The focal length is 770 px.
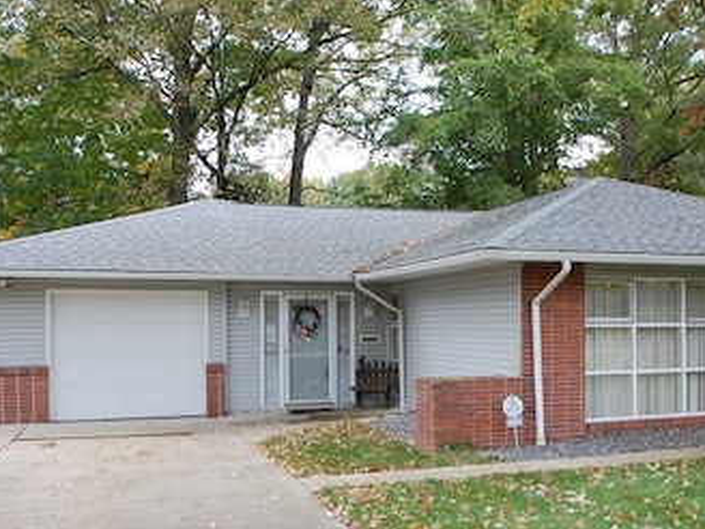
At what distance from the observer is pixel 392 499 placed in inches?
255

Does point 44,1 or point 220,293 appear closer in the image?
point 220,293

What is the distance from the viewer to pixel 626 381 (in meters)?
9.63

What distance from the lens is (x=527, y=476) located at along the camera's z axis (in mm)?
7230

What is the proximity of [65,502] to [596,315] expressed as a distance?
6370 millimetres

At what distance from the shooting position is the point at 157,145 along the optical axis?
84.1ft

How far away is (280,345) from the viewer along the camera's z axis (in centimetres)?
1316

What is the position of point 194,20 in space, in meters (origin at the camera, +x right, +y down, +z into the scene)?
(-4.45, -6.93, 22.61)

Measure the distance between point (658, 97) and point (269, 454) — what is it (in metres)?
18.8

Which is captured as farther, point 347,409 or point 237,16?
point 237,16

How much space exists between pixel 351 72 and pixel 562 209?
17010mm

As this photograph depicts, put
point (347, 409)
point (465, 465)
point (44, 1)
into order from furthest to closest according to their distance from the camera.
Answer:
point (44, 1) → point (347, 409) → point (465, 465)

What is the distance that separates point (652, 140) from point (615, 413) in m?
16.4

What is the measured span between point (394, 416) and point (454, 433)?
3122 mm

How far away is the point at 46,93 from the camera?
24499 mm

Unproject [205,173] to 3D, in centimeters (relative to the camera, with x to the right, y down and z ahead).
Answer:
(-481, -299, 2592)

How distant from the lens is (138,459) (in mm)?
8819

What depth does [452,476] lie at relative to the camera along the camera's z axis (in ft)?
24.1

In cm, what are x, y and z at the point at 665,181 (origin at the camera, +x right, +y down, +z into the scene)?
(1062, -280, 2551)

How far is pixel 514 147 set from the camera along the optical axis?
945 inches

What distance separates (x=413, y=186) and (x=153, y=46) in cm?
931

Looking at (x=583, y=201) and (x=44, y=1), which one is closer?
(x=583, y=201)

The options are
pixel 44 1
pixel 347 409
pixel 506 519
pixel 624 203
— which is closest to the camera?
pixel 506 519
